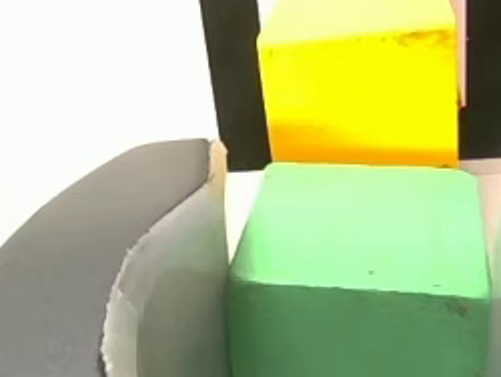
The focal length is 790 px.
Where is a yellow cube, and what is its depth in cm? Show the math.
Pixel: (355, 61)
Edge pixels: (261, 77), (456, 72)
Size in pixels = √((456 - 261)² + (77 - 72)²) = 195 px
Real size ≈ 4.0 cm
Depth = focal length × real size / size in pixels = 790 × 4.0 / 195 = 16.2 cm
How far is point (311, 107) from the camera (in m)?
0.169
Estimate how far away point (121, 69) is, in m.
0.257
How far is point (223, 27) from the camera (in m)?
0.245
